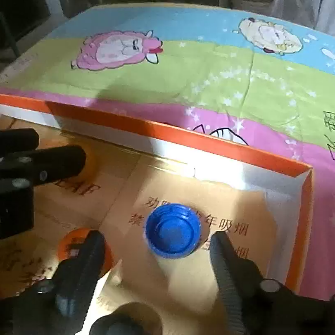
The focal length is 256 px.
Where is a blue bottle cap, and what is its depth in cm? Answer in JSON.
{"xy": [172, 229], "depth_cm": 14.1}
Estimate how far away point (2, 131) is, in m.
0.14
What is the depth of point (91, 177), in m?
0.17
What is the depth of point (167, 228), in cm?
14.1
